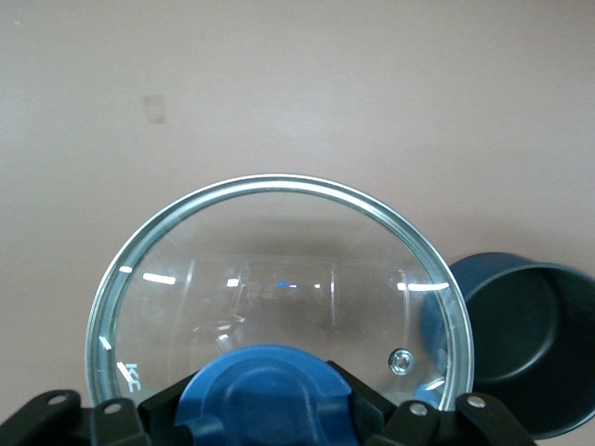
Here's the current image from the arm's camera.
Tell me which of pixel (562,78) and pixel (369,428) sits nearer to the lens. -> pixel (369,428)
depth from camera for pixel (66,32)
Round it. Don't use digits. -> thirty-seven centimetres
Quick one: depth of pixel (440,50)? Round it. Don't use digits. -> thirty-seven centimetres
